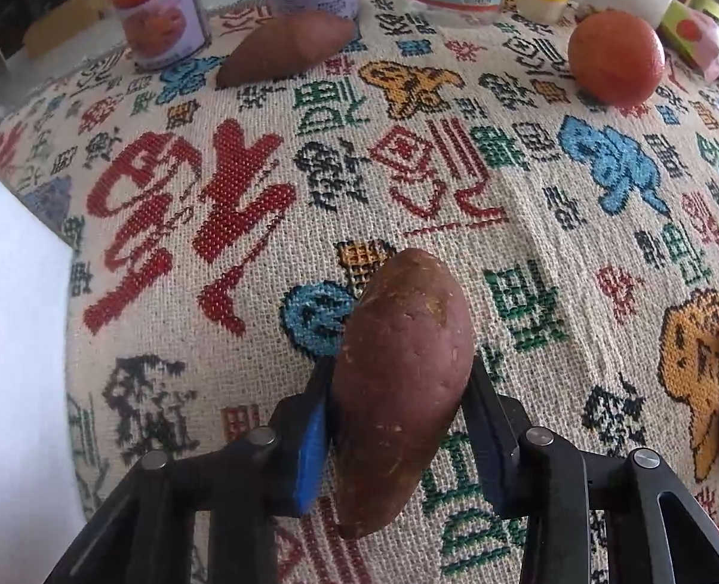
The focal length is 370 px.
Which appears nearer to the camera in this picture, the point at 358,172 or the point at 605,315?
the point at 605,315

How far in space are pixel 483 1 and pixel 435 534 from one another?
1.016 feet

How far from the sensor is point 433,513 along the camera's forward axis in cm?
11.0

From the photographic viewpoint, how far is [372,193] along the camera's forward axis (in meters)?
0.16

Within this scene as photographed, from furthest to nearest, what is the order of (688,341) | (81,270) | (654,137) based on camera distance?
(654,137) > (81,270) > (688,341)

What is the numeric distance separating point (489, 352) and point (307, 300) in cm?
7.2

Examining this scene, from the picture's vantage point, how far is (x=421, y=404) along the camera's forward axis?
8.7cm

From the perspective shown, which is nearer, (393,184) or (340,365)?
(340,365)

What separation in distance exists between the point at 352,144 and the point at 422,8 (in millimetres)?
148

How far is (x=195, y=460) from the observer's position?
7.3 cm

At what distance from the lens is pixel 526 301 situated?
0.14 metres

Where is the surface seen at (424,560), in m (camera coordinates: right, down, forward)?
(0.020, 0.095, 0.104)

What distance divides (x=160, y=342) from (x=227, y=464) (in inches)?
3.46

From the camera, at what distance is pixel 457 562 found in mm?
102

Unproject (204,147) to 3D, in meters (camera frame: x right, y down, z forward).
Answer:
(-0.084, -0.075, 0.173)

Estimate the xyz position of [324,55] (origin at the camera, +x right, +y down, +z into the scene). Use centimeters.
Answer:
(-2.4, -13.8, 18.5)

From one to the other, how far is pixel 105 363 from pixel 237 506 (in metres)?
0.12

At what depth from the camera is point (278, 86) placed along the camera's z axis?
0.619 ft

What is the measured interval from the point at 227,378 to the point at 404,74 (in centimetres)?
18.6

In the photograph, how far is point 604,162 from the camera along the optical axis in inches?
6.39

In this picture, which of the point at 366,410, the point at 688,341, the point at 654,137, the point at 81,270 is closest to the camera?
the point at 366,410

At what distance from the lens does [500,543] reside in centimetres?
10.4
